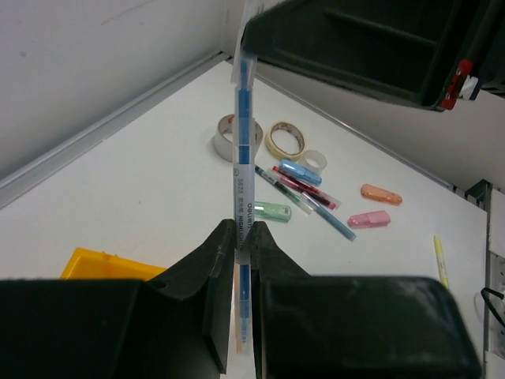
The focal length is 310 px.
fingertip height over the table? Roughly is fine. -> Roughly 291 millimeters.
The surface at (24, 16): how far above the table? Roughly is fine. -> Roughly 177 millimeters.
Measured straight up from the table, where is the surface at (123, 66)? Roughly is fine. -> Roughly 57 millimeters.
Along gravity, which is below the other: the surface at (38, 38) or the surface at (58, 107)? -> The surface at (58, 107).
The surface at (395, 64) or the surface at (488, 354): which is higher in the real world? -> The surface at (395, 64).
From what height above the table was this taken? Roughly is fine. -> Roughly 418 millimeters.
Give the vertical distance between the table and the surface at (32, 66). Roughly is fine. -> Roughly 117 millimeters.
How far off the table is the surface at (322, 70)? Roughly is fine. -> Roughly 355 millimeters.
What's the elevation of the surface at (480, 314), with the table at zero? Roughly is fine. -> Roughly 0 millimeters.
